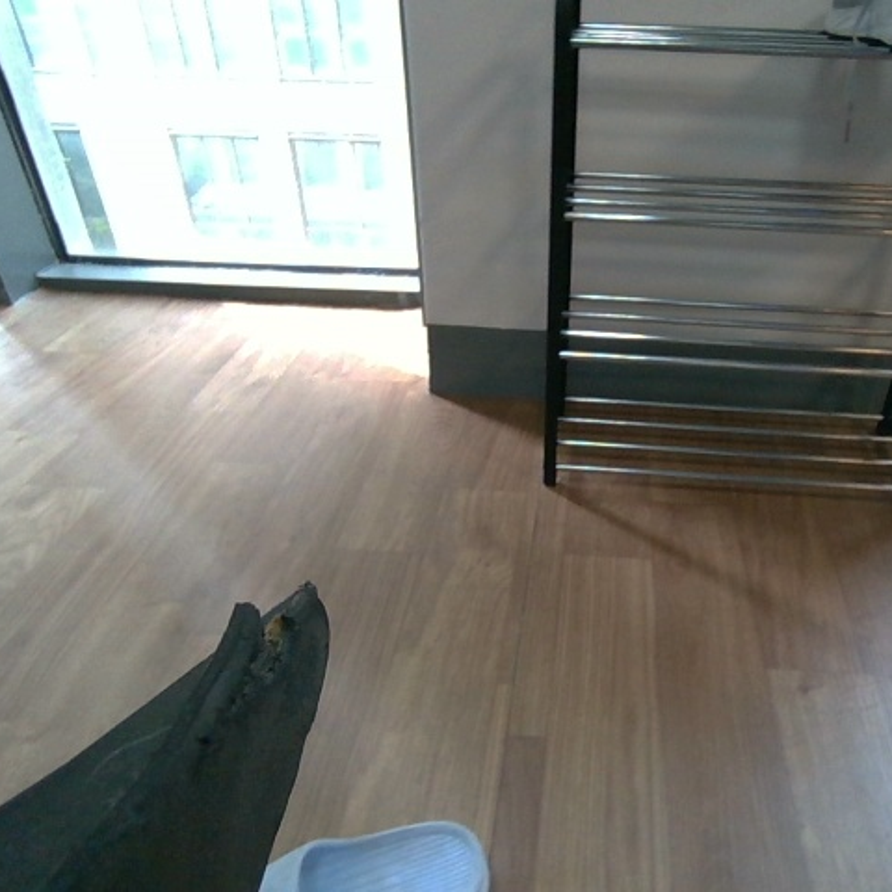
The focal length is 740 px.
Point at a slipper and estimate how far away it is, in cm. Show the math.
Position in the image: (433, 855)
Endpoints: (285, 856), (484, 856)
Span in pixels = 484 - 285 = 199 px
True span ≈ 15.0 cm
Distance from the camera = focal length * true span / span in pixels = 740 * 15.0 / 199 = 55.8 cm
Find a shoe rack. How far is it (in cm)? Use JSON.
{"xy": [669, 435], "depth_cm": 110.0}
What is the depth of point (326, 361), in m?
1.293
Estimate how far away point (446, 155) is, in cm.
103.1
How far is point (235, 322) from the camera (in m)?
1.438
